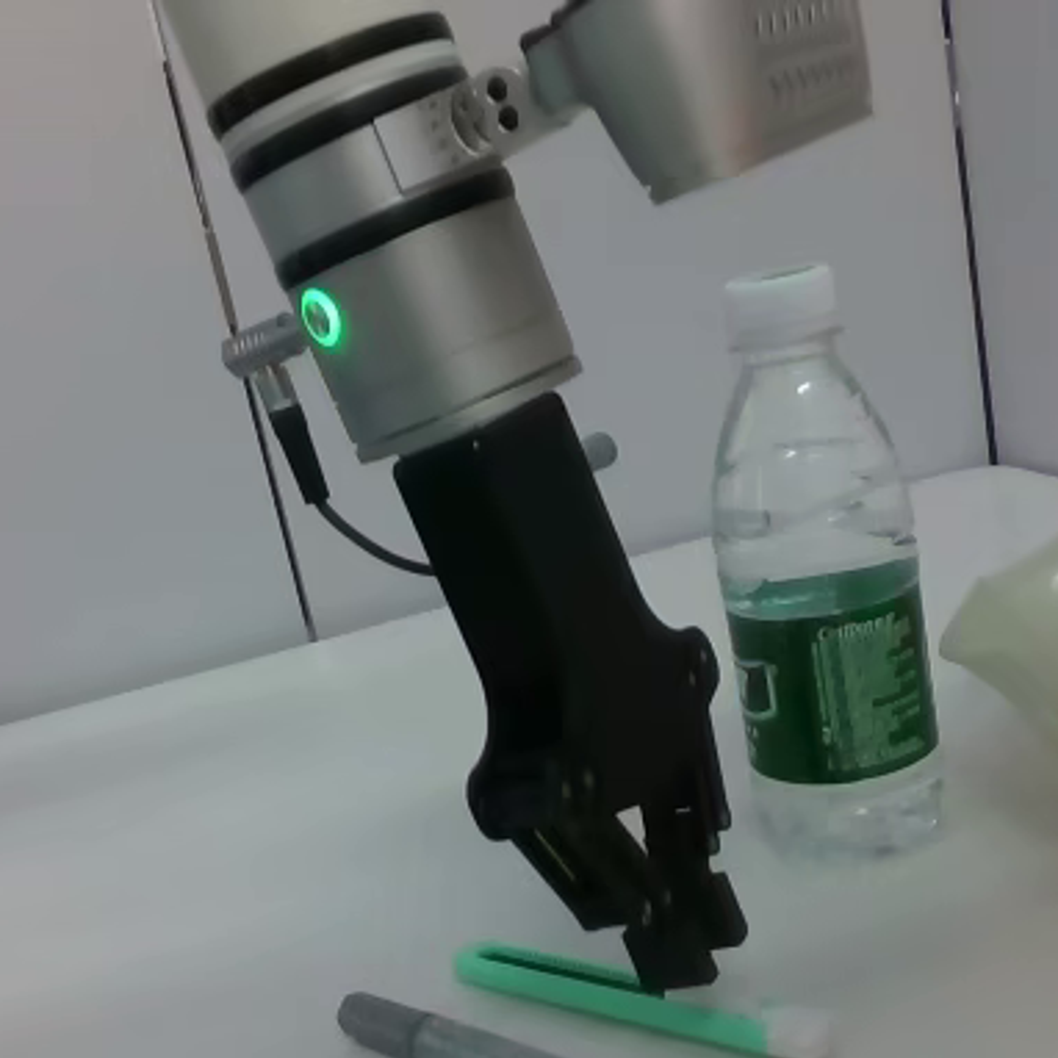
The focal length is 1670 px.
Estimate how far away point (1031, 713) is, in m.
0.502
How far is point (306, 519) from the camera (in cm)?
87.0
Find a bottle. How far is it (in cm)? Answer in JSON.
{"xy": [823, 583], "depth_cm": 48.8}
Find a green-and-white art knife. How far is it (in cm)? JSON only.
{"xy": [635, 1001], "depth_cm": 44.9}
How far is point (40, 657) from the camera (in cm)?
84.6
